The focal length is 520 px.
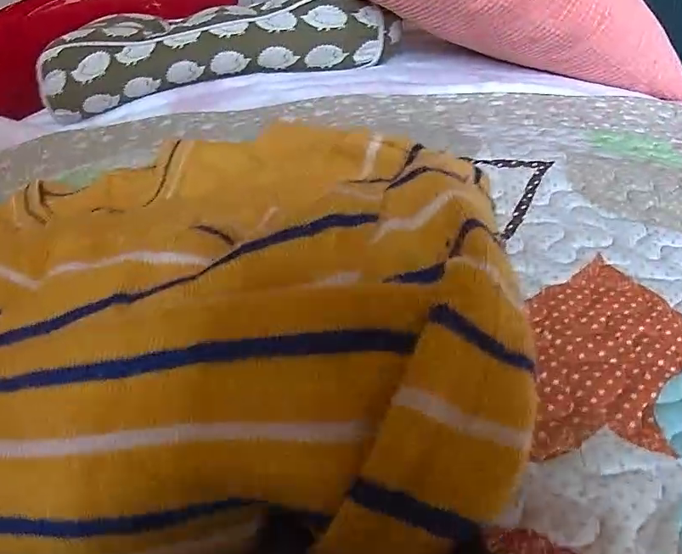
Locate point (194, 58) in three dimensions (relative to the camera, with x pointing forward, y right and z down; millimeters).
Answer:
(523, -159, -246)

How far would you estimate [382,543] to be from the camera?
0.306 feet

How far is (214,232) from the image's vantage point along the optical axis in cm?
19.1

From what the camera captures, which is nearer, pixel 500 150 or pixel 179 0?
pixel 500 150

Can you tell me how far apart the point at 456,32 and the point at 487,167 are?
0.882 ft

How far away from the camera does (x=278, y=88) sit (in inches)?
19.56

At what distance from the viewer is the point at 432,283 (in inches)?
4.68

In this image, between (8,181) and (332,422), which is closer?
(332,422)

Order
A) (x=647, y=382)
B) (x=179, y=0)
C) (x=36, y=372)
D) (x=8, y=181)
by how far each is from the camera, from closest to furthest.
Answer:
(x=36, y=372) → (x=647, y=382) → (x=8, y=181) → (x=179, y=0)

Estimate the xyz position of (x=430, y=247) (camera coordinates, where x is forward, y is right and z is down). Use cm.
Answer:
(13.9, 2.4, -0.8)

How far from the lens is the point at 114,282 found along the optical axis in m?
0.16

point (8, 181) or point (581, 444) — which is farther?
point (8, 181)

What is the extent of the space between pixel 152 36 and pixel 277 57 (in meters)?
0.15

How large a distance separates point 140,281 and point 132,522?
3.11 inches

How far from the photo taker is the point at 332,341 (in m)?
0.11

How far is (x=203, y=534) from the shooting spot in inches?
4.41

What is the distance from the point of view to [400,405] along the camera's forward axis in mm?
98

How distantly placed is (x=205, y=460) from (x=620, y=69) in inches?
20.92

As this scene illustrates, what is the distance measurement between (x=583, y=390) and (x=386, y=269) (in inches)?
3.32

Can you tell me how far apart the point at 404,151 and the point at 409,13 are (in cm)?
31.4

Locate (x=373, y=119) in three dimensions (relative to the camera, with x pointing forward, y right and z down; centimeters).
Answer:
(38.3, 2.3, -12.0)

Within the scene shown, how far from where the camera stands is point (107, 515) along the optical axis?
109mm

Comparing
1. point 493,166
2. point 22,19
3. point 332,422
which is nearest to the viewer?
point 332,422
